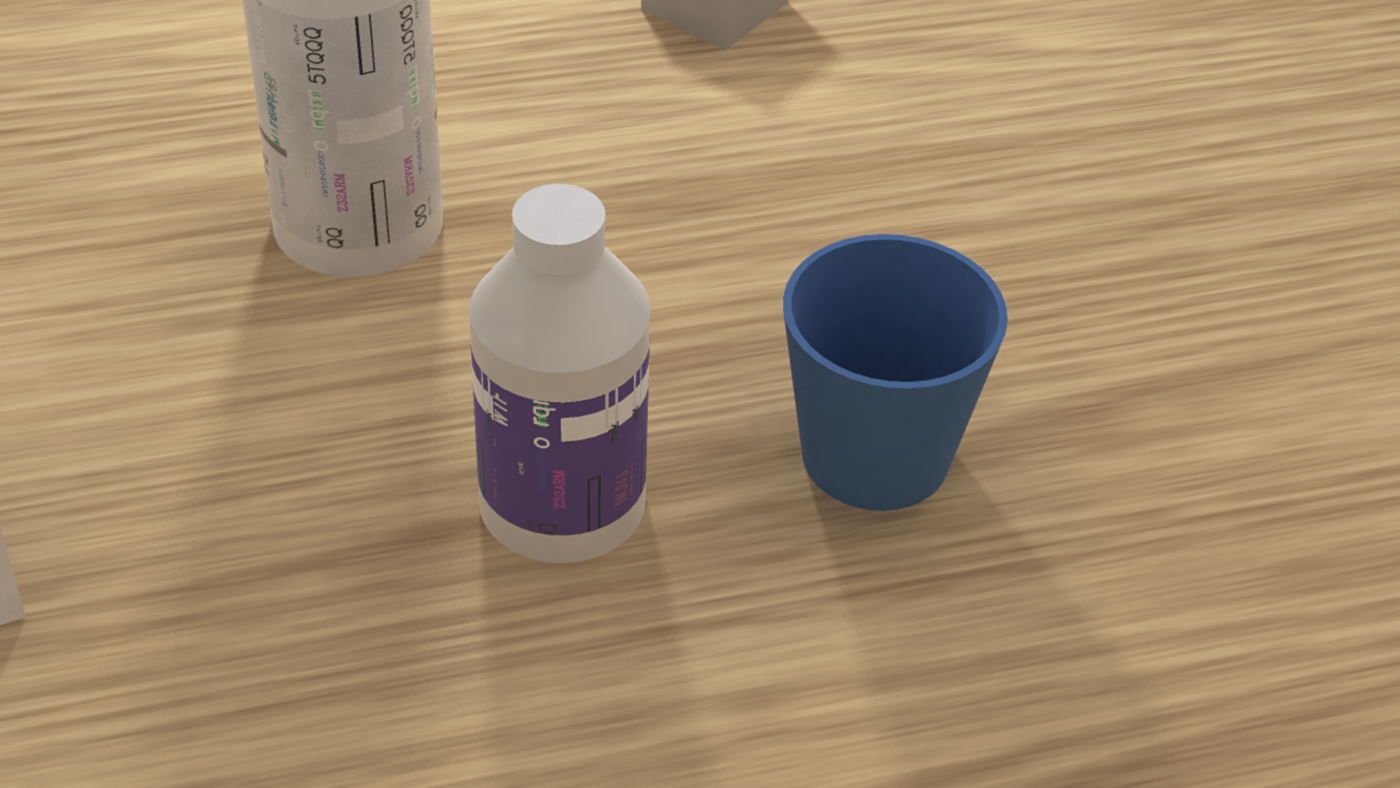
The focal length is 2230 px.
Q1. Tell me which of the spot at pixel 196,406 and the bottle at 560,384 sits nearer to the lens.
A1. bottle at 560,384

Q2. In this image, is the cup at 888,336 over 35cm away from the camera? Yes or no?
A2. yes

Q3. please estimate depth for the spot at pixel 1295,490
(in centimetres) Just the number.
A3. 83.4

Q4. Is the spot at pixel 1049,176 or is the spot at pixel 947,299 the farther one from the camera?
A4. spot at pixel 1049,176

Q5. Now find how far the bottle at 560,384 is from the cup at 888,336. (in centimetres) Just the number.
A5. 15.7

Q6. Let me check the distance from the spot at pixel 897,471 to the spot at pixel 947,299. (in centimetres) Just the number.
A6. 6.8

